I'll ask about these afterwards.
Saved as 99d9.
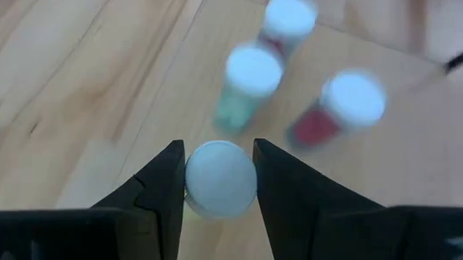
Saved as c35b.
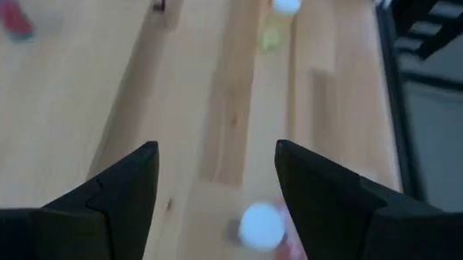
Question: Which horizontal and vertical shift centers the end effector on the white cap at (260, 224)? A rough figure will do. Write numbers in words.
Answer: right thirty-two millimetres and down seventy-one millimetres

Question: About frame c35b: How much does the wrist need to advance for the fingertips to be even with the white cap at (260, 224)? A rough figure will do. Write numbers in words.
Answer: forty millimetres

